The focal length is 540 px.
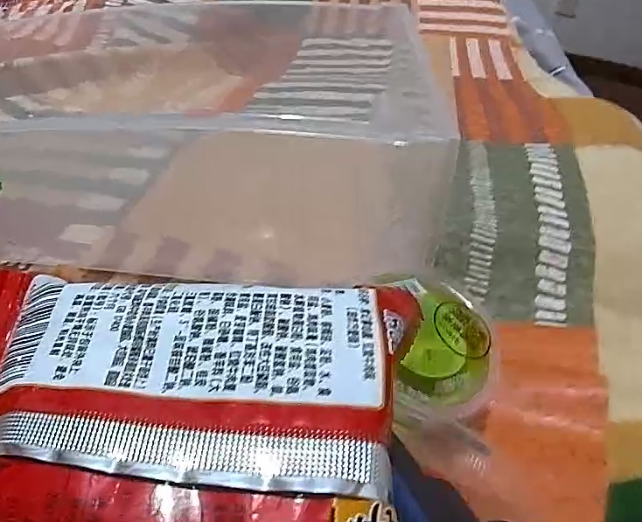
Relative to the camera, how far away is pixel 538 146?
0.946 ft

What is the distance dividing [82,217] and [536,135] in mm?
254

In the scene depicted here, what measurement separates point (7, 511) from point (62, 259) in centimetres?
15.7

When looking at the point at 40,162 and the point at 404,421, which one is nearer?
the point at 404,421

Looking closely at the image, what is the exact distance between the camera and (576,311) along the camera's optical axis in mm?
219

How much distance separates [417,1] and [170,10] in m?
0.390

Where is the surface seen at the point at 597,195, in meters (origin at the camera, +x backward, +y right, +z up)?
(-0.255, 0.148, 0.034)

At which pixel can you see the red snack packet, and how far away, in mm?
(179, 459), 82 mm

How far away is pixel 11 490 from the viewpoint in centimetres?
7.7

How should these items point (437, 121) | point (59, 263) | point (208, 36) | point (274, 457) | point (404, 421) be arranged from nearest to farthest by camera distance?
point (274, 457)
point (404, 421)
point (437, 121)
point (59, 263)
point (208, 36)

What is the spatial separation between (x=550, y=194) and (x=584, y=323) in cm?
6.9

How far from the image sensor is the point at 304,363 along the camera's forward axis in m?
0.097

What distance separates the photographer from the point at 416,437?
0.144 m

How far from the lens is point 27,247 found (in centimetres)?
21.0

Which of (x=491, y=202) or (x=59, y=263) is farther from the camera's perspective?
(x=491, y=202)

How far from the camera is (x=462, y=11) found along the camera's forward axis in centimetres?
55.7

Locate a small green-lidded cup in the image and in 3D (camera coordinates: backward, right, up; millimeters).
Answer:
[446,350], at (-161, 39, -26)

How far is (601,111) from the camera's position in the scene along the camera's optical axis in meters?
0.323

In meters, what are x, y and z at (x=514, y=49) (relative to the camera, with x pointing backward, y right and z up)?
(-0.526, 0.221, 0.220)
